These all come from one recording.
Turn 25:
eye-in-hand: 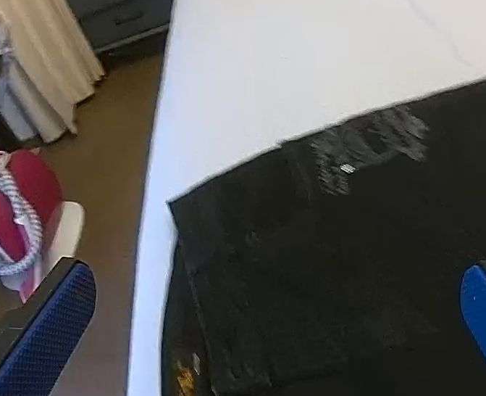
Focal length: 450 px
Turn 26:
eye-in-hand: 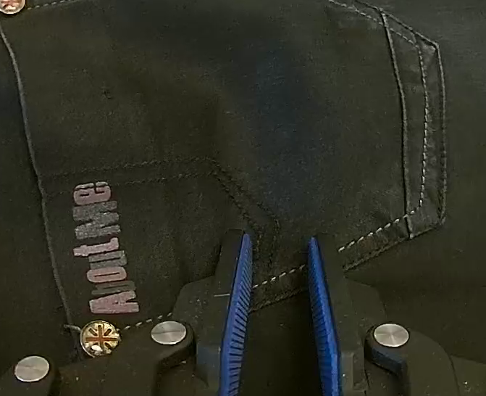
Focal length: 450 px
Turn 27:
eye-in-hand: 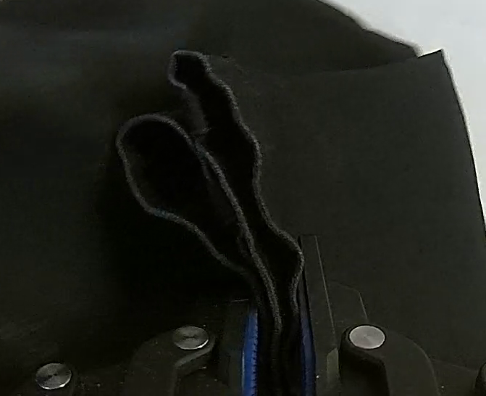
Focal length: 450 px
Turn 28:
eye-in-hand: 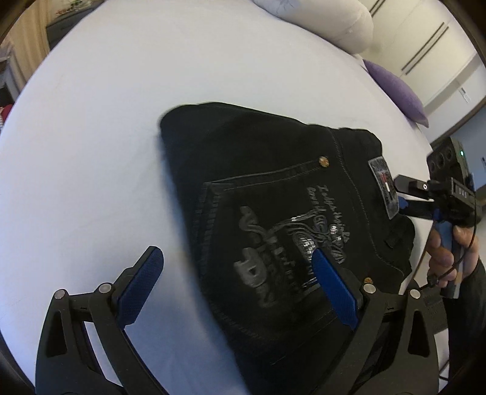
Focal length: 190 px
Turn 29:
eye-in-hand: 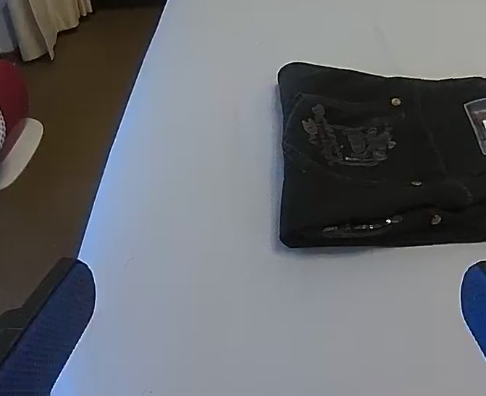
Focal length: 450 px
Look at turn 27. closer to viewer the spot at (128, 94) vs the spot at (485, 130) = The spot at (128, 94).
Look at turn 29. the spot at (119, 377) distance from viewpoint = 36.5 centimetres.
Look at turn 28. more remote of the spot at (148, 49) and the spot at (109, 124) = The spot at (148, 49).
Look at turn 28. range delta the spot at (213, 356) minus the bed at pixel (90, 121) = -6.1 centimetres.
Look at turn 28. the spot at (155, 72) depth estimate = 26.8 centimetres.
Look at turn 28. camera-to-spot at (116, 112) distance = 21.2 centimetres.
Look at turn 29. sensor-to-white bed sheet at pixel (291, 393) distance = 35.0 centimetres.
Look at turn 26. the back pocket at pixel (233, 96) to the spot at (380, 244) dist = 5.8 centimetres.
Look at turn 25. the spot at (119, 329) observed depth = 113.7 centimetres.
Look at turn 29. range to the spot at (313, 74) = 59.9 centimetres.
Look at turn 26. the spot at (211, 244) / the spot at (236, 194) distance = 1.5 centimetres.
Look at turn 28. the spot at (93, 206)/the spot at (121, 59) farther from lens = The spot at (121, 59).
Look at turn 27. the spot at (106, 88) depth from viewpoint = 14.5 centimetres.
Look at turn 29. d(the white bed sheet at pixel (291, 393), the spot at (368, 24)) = 62.8 centimetres.
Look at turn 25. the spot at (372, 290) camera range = 27.1 centimetres.
